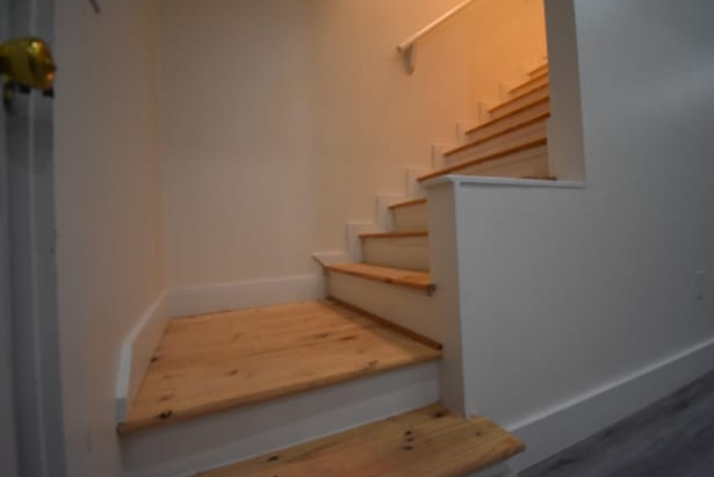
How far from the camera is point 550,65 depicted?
1.17 metres

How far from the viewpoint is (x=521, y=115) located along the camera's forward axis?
1787 millimetres

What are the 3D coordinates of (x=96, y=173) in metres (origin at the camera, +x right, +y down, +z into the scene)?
(-0.54, -0.13, 0.57)

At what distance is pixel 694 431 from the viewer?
3.41ft

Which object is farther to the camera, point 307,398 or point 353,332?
point 353,332

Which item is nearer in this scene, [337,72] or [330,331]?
[330,331]

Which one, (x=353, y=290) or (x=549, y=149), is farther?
(x=353, y=290)

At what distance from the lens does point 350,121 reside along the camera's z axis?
1859 mm

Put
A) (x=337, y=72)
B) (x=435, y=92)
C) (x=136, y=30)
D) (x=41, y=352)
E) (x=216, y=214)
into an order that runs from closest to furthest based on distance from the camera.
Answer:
(x=41, y=352) < (x=136, y=30) < (x=216, y=214) < (x=337, y=72) < (x=435, y=92)

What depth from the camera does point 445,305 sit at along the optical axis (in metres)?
0.85

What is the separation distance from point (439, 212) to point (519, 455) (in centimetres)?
81

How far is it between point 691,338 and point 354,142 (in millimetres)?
2062

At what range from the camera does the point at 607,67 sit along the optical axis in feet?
3.82

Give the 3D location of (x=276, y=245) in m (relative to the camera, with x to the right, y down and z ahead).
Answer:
(-0.47, 0.04, 1.64)

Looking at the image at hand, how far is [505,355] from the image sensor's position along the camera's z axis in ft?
2.86

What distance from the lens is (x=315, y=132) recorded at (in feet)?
5.74

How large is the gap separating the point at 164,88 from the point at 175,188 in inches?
20.1

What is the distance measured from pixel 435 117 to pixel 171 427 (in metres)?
2.29

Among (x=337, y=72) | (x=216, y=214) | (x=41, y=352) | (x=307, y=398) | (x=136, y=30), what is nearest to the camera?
(x=41, y=352)

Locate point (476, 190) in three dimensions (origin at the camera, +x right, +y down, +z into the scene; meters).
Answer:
(0.35, -0.14, 0.83)

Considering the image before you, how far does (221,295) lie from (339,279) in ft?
2.12

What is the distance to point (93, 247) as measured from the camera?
20.8 inches

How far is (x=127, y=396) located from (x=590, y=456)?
137 centimetres
